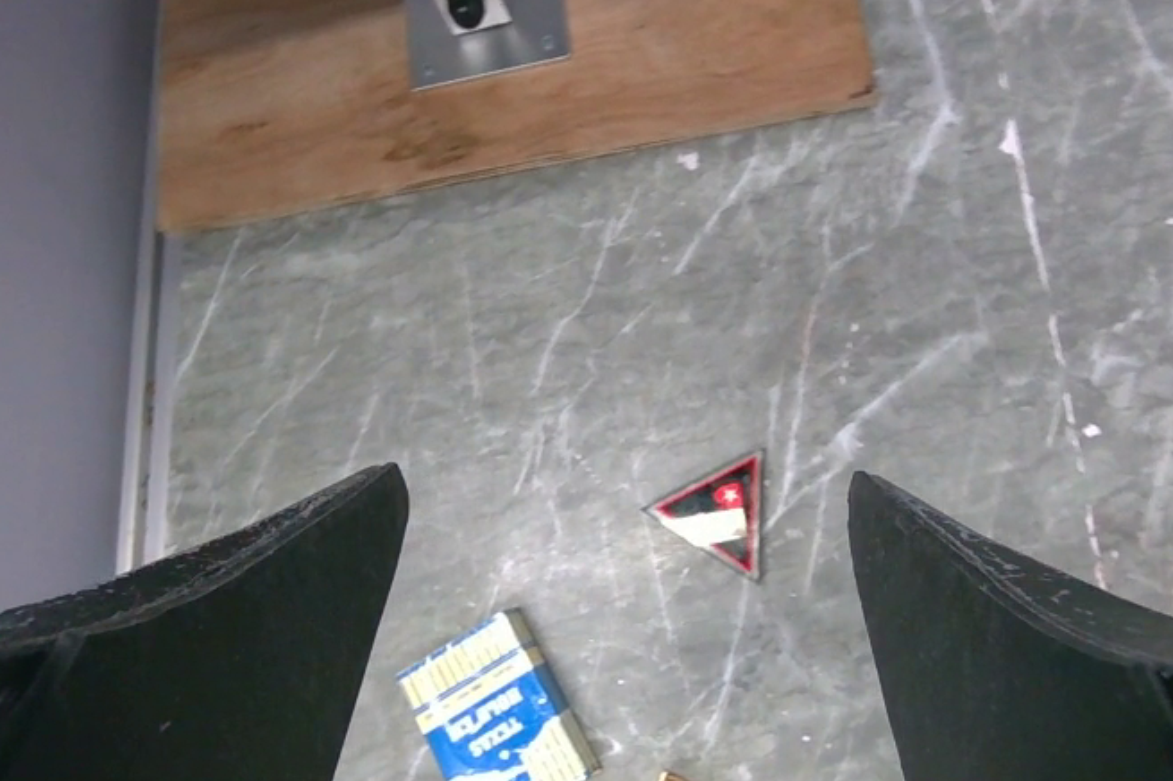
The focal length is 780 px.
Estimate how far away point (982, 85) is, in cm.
43.3
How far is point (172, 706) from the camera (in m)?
0.079
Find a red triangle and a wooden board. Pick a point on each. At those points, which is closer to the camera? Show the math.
Red triangle: pixel (706, 511), depth ~ 39.8 cm
Wooden board: pixel (717, 42), depth ~ 44.9 cm
Compare the depths: 39.8 < 44.9
Closer: red triangle
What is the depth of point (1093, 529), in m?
0.377
